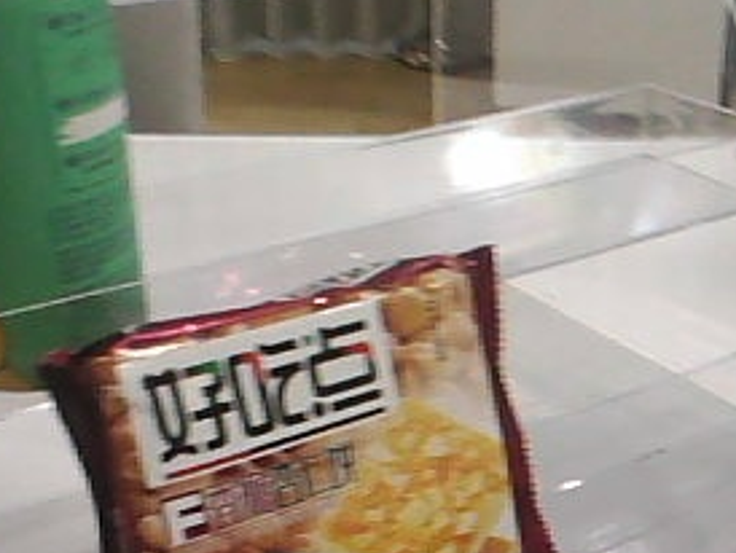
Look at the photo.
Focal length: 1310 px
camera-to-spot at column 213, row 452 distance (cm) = 35.7
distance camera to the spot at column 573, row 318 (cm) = 66.1
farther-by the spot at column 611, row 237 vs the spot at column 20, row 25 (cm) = 14.1
